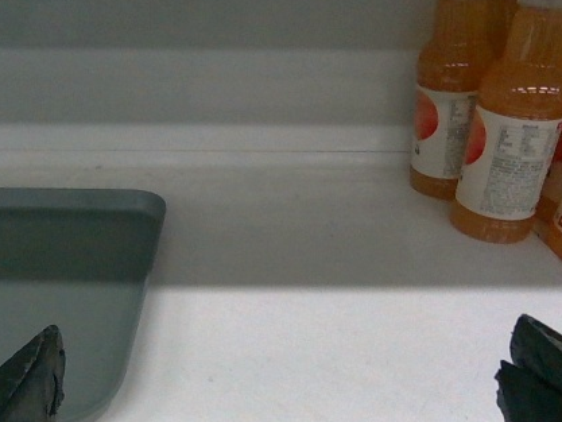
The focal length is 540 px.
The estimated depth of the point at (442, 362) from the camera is 33.0 cm.
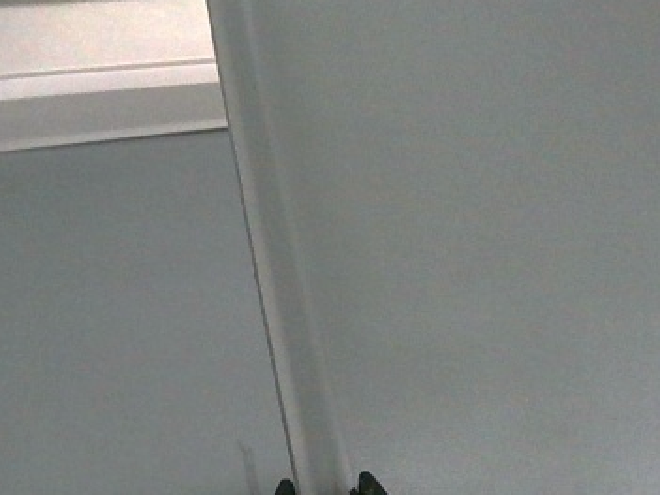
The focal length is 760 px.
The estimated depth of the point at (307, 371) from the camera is 10.7 cm.
